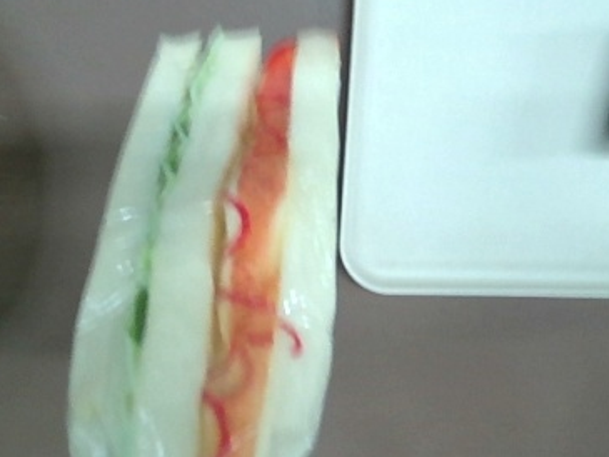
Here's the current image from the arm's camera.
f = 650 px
Estimate the camera's range to the point at column 434, row 114. (Unit: mm) Use a full sentence.
Measured from the camera, the point at column 434, row 114 is 397mm away.
Tell me: the point at column 139, row 45 or the point at column 164, row 314, which is nearer the camera? Use a full sentence.
Comparing the point at column 139, row 45 with the point at column 164, row 314, the nearer to the camera is the point at column 164, row 314.
Does the point at column 222, row 416 or the point at column 419, row 277 sit farther from the camera? Use a full sentence.
When the point at column 222, row 416 and the point at column 419, row 277 are compared by camera distance, the farther is the point at column 419, row 277.
how far away is the point at column 469, row 74 from the camera in this shot
(Unit: mm) Use a full sentence.
The z-distance from the camera to the point at column 469, row 74 is 391mm.
